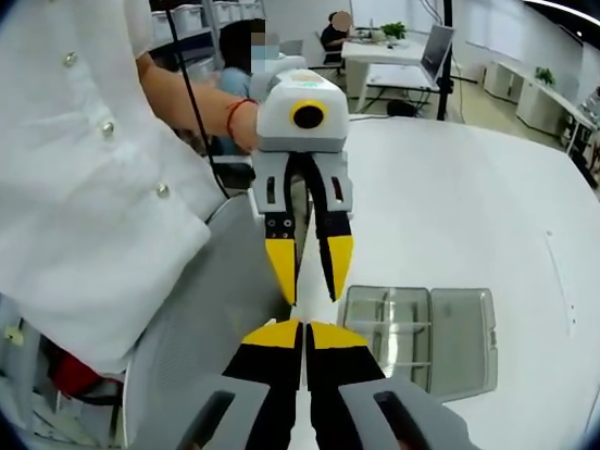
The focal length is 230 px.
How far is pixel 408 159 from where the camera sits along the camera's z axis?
516mm

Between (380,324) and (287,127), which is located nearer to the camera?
(287,127)

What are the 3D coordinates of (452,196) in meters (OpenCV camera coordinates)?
(0.332, -0.061, 0.419)

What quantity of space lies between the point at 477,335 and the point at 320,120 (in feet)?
1.113

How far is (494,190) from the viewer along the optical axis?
0.407 metres

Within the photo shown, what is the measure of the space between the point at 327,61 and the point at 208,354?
366.5cm

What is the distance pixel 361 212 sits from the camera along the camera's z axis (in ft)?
1.411

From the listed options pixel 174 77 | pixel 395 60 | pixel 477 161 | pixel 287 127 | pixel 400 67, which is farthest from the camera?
pixel 395 60

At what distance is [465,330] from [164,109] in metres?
0.528

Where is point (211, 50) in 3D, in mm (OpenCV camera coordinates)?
(-839, -1621, 1577)

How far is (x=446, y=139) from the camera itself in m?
0.556

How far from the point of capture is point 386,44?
202.2 centimetres

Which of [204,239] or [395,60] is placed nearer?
[204,239]

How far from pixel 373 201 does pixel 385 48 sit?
2492mm

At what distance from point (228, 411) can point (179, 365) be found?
0.743 feet

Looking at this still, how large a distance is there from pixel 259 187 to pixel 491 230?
0.453m

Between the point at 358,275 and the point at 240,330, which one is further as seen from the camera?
the point at 358,275

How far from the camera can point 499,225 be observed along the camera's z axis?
34.8 centimetres

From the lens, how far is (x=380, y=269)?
349mm

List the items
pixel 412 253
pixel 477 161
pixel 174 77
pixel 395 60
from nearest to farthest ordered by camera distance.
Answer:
pixel 174 77 < pixel 412 253 < pixel 477 161 < pixel 395 60

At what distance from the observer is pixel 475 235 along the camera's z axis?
13.78 inches

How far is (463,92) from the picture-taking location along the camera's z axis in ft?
8.596

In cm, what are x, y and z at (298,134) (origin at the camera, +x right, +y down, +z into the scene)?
(-0.1, -7.1, 17.2)
